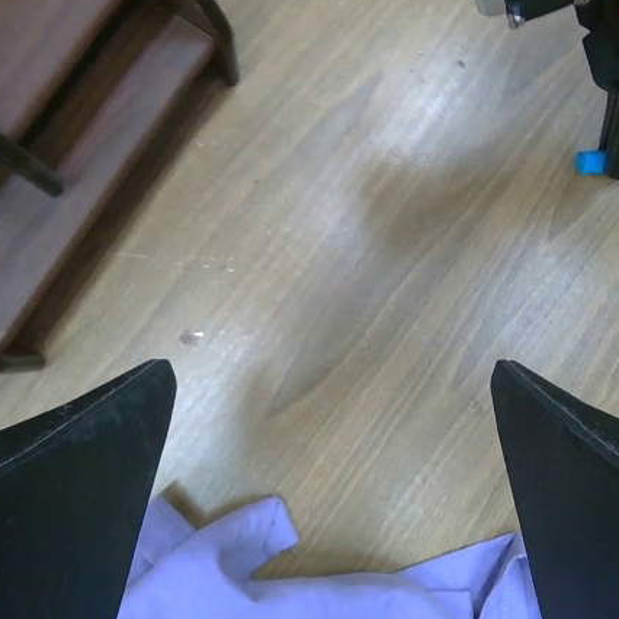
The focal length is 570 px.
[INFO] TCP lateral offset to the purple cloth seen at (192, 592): Left by 6.1 centimeters
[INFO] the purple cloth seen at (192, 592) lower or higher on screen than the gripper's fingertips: Lower
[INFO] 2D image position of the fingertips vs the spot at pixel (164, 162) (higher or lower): Lower
